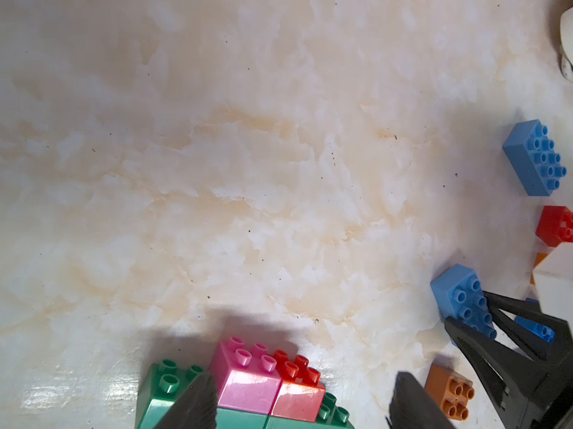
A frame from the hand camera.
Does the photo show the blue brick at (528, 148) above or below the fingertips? above
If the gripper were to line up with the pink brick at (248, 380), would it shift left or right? left
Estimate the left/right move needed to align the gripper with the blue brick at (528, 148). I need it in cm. right 20.3
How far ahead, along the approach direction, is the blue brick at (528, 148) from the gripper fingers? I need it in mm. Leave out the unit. 211
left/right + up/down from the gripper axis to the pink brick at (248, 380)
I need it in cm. left 2.7 / down 5.7
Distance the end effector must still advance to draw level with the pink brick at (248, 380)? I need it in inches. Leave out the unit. 1.9
